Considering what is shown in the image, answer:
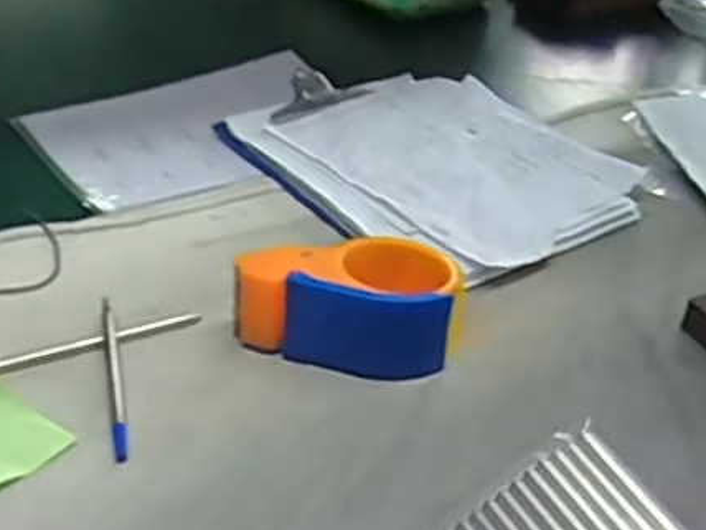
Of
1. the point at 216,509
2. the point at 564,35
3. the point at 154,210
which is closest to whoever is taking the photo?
the point at 216,509

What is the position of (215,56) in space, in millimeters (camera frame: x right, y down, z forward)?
(-197, -297, 1368)

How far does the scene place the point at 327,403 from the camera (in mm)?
580

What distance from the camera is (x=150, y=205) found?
783 mm

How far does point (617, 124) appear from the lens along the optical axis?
3.095 feet

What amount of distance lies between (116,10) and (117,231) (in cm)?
72.7

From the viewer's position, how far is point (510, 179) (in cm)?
81.3

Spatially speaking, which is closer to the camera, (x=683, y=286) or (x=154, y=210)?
(x=683, y=286)

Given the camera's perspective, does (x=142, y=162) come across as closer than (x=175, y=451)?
No

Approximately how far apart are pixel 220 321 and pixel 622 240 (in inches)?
12.71

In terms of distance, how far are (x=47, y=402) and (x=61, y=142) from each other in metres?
0.347

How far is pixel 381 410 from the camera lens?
575 mm

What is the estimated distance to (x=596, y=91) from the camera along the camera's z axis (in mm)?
1039

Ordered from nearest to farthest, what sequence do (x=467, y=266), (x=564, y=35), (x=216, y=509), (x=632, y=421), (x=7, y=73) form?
(x=216, y=509), (x=632, y=421), (x=467, y=266), (x=564, y=35), (x=7, y=73)

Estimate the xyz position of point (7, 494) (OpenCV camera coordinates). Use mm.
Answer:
(-180, 120, 499)

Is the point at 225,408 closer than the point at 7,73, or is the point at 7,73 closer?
the point at 225,408

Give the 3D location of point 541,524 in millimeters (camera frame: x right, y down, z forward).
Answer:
(87, 119, 442)

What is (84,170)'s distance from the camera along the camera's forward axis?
816mm

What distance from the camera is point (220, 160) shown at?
0.837m

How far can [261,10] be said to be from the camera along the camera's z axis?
132.5cm

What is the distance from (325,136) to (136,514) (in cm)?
42.7

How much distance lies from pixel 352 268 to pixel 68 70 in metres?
0.922

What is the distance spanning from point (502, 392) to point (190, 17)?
932 mm
